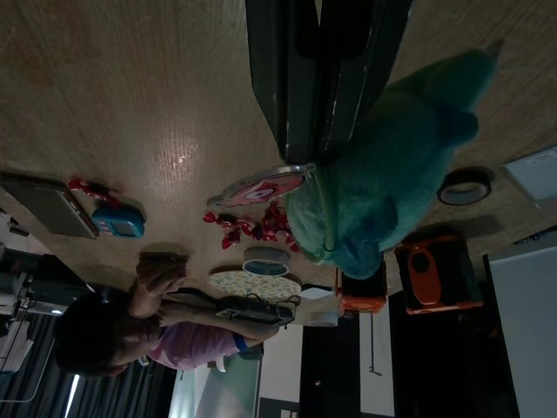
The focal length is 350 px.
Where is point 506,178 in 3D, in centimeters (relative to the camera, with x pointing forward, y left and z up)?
(33.0, -21.9, 3.5)

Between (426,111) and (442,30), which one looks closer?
(426,111)

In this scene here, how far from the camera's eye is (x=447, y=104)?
0.105 meters

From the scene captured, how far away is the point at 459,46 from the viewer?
211 mm

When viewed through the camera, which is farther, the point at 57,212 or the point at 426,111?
the point at 57,212

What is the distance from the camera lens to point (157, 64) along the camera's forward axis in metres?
0.239

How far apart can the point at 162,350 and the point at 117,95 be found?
863 millimetres

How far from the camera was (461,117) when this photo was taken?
0.104 metres

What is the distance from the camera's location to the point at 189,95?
0.865ft

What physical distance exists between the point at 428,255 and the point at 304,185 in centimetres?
36.6

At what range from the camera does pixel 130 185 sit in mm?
396

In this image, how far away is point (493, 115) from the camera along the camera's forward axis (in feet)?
0.851

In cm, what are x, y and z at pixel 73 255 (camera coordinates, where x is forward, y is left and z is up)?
(64.7, 37.4, -7.3)

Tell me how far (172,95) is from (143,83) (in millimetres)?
22

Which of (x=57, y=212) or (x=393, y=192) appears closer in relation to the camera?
(x=393, y=192)

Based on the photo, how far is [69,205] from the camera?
436mm

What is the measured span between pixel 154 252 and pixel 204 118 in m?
0.371

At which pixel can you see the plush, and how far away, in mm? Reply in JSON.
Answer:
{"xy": [383, 192], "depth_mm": 92}
